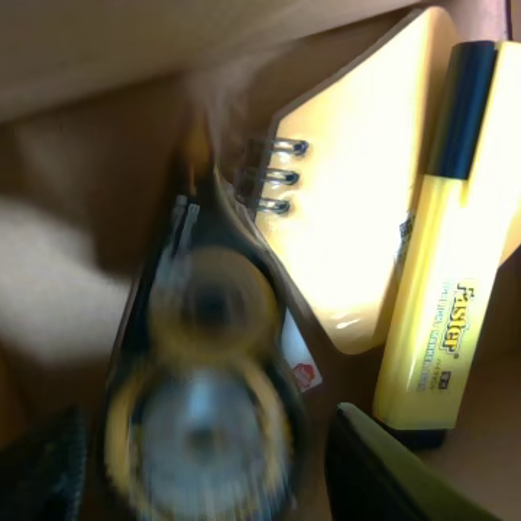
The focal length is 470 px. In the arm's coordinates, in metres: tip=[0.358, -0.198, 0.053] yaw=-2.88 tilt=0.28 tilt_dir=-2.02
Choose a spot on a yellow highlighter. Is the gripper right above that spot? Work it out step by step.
Yellow highlighter: pixel (498, 74)
Spot straight below the gripper: (166, 321)
Error right in the image ~ 0.078 m
Error up in the image ~ 0.072 m
Image right, in the arm's axes = (cos(yaw), sin(yaw)) = (cos(-2.88), sin(-2.88)) = (-0.966, -0.259)
Image up, in the arm's axes = (-sin(yaw), cos(yaw)) = (0.259, -0.966)
Move = error right * image right + error up * image up = 0.078 * (-0.966, -0.259) + 0.072 * (0.259, -0.966) = (-0.057, -0.090) m
New position = tip + move = (0.358, -0.198) + (-0.057, -0.090) = (0.301, -0.288) m
Length of the move = sqrt((-0.057)**2 + (-0.090)**2) = 0.107 m
Lined up (within 0.02 m)? 0.107 >= 0.02, so no
